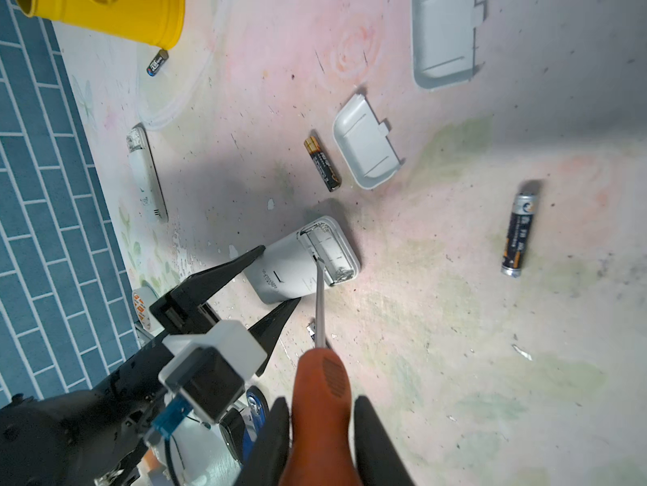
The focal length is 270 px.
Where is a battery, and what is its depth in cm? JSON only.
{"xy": [525, 199], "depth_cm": 14.4}
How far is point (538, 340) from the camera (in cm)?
16.3
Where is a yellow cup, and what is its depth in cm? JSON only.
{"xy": [142, 21], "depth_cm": 26.5}
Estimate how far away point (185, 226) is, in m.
0.408
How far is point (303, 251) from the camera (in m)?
0.232
